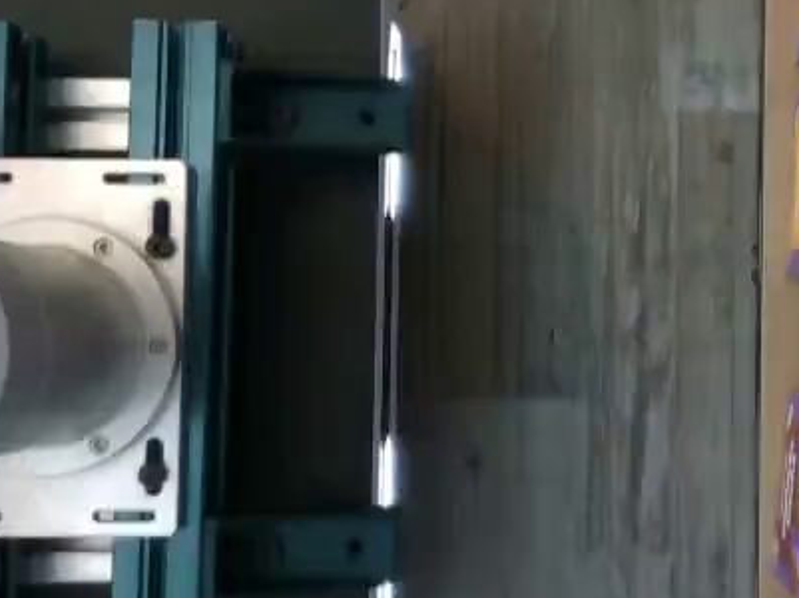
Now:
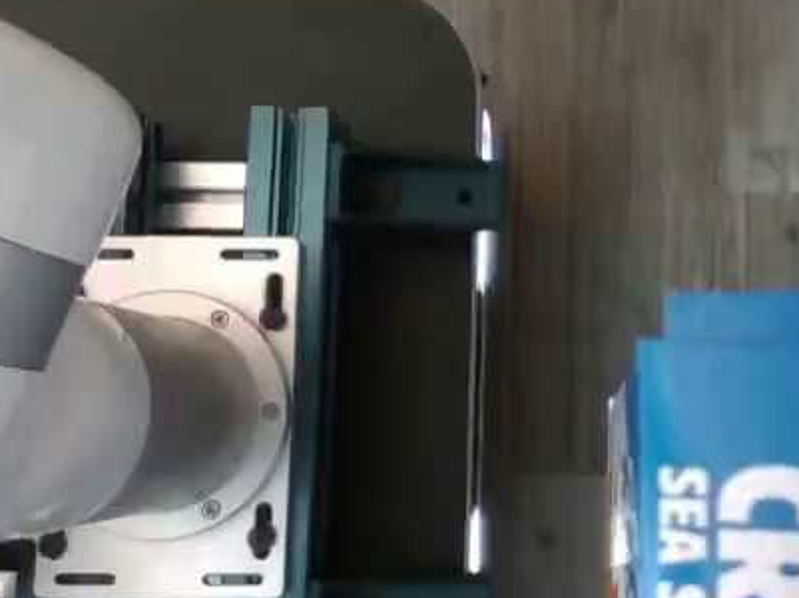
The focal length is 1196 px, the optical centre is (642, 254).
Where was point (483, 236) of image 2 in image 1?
[392, 158]
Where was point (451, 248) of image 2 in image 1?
[360, 170]
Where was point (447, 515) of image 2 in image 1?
[354, 447]
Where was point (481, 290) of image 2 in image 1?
[390, 214]
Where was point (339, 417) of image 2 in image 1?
[239, 347]
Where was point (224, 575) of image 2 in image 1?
[116, 511]
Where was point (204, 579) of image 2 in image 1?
[94, 515]
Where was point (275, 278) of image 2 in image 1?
[162, 203]
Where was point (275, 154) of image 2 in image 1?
[161, 71]
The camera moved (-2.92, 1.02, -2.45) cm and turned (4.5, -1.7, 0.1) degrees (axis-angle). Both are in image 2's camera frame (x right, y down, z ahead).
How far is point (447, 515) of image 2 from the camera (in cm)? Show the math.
Match in image 1: (354, 447)
Lens distortion: small
Without the rotation = (354, 447) rotated by (-4.5, 1.7, -0.1) degrees = (387, 544)
Disparity in x = 387 - 447 = -60 px
Pixels from centre = 387 - 642 = -255 px
Depth = (focal length * move right - pixels from centre * move ahead) / disparity = (1196 * (-2.92) - (-255) * (-2.45)) / (-60) = (-3492.32 - 624.75) / (-60) = -4117.07 / (-60) = 68.6 cm
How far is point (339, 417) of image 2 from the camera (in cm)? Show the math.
Match in image 1: (239, 347)
Lens distortion: small
Without the rotation = (239, 347) rotated by (-4.5, 1.7, -0.1) degrees = (275, 442)
Disparity in x = 275 - 339 = -64 px
Pixels from centre = 275 - 642 = -367 px
Depth = (focal length * move right - pixels from centre * move ahead) / disparity = (1196 * (-2.92) - (-367) * (-2.45)) / (-64) = (-3492.32 - 899.15) / (-64) = -4391.47 / (-64) = 68.6 cm
